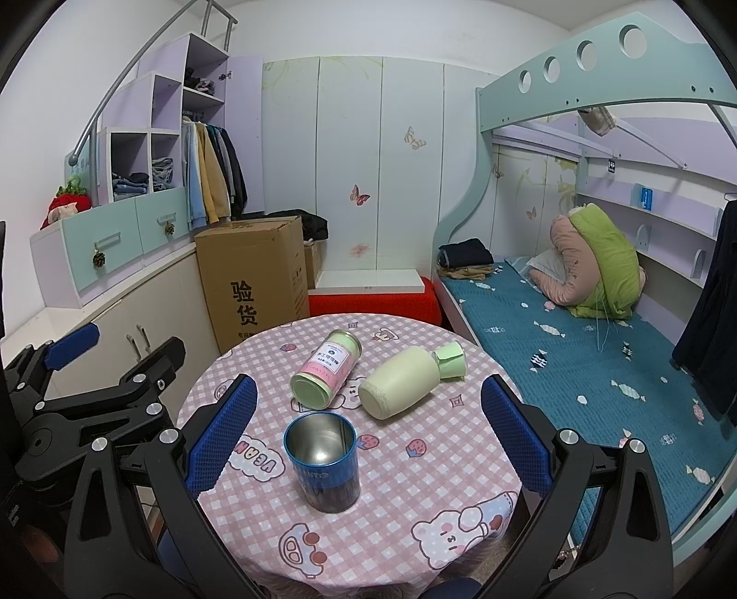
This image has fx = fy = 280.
Prompt: From this photo, how wide is the pink-and-green tin located at (327, 369) (m)? Digits only.
Response: 0.067

Prompt: Which is farther away in this picture, the pink-and-green tin located at (327, 369) or the pink checked cloth located at (392, 521)?
Response: pink-and-green tin

Prompt: Estimate the true distance between the cardboard box located at (251, 281) and the pink checked cloth located at (392, 521). Answer in m. Digits only.
Response: 1.150

Prompt: Let me check the distance from the pale green bottle located at (410, 380) to the bunk bed located at (576, 332). Answer in m. Digits only.
Response: 1.183

Prompt: From the camera, how far is the bunk bed located at (576, 332) (m)? Digits only.
Response: 1.094

